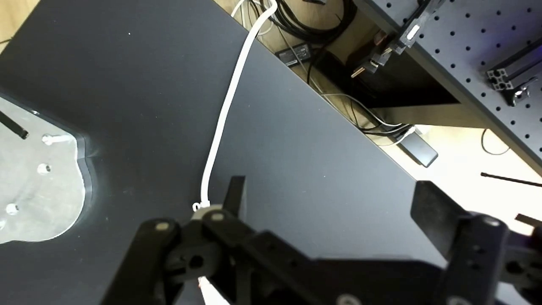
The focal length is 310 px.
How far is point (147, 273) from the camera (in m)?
0.09
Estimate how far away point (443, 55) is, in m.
0.49
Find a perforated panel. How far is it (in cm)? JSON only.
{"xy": [486, 37], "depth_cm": 49.0}
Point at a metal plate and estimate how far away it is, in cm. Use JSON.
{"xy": [42, 182], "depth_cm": 41.1}
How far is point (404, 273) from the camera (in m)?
0.09
